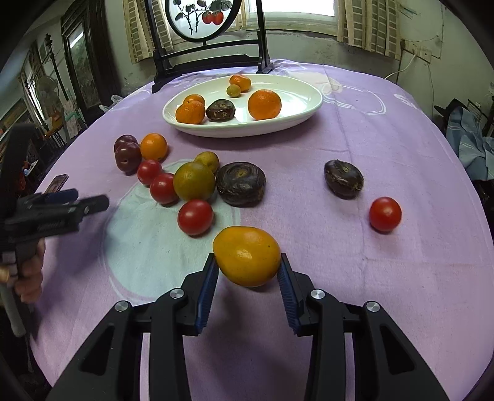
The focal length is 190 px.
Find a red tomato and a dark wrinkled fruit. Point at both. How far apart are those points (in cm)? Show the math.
Red tomato: pixel (195, 217), depth ≈ 14.1 cm
Dark wrinkled fruit: pixel (241, 184), depth ≈ 15.5 cm
Gap across the image ≈ 4.3 cm
Depth gap = 15.5 − 14.1 = 1.4 cm
Distance = √(gap across the image² + depth gap²) = √(4.3² + 1.4²) = 4.5 cm
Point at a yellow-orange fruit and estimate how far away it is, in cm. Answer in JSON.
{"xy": [247, 256], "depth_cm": 9.9}
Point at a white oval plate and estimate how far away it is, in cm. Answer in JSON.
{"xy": [241, 131], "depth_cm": 19.6}
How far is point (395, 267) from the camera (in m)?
0.11
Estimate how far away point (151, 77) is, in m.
1.05
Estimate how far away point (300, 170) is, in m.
0.19
